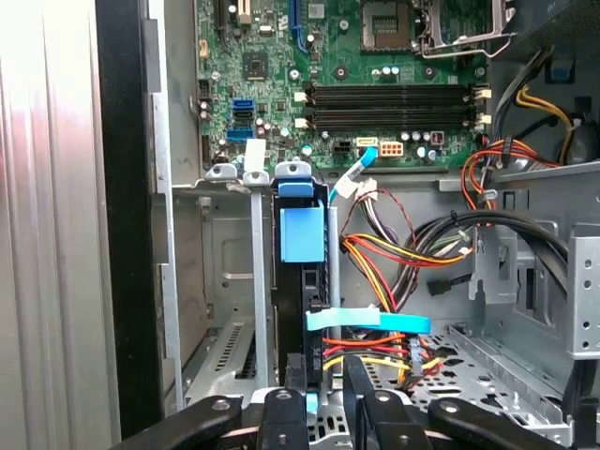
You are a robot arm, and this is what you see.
The spot at (277, 113) lies at roughly 31.3cm from the camera.
From the spot at (211, 378) to the spot at (525, 394) it is 18.7cm.
Given the spot at (314, 200) and the spot at (211, 378), the farther one from the lens is the spot at (211, 378).
The spot at (311, 388) lies at roughly 18.7cm from the camera.
The spot at (525, 394) lies at roughly 21.9cm from the camera.
